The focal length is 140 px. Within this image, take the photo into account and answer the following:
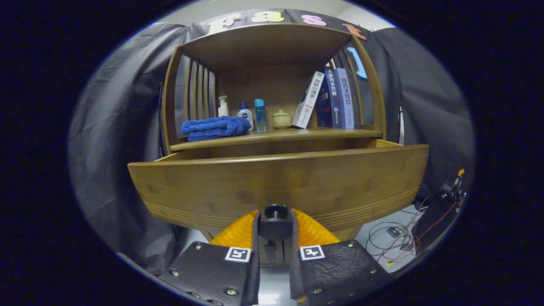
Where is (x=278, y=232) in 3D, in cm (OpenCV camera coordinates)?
(0.3, 8.1, 11.7)

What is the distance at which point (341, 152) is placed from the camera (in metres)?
0.14

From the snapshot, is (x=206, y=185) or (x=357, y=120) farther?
(x=357, y=120)

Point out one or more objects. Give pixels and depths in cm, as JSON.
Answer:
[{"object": "books", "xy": [336, 101], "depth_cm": 39.6}]

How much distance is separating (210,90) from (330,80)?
0.51 m

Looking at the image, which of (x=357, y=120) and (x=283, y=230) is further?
(x=357, y=120)

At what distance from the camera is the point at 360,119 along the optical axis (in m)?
0.35

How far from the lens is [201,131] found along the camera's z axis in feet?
1.04

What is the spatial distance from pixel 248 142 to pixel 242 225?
20.2 cm

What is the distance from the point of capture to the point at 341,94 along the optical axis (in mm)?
370

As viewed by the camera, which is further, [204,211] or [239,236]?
[204,211]

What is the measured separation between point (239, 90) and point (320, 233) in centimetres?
66.2

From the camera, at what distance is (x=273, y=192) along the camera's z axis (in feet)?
0.48

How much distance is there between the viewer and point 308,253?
0.06 m

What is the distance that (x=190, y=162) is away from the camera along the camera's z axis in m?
0.14

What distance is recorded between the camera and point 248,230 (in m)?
0.10

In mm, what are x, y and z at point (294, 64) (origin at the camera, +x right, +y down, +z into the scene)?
(94, -517, 516)

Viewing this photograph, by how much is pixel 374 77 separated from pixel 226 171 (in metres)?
0.42
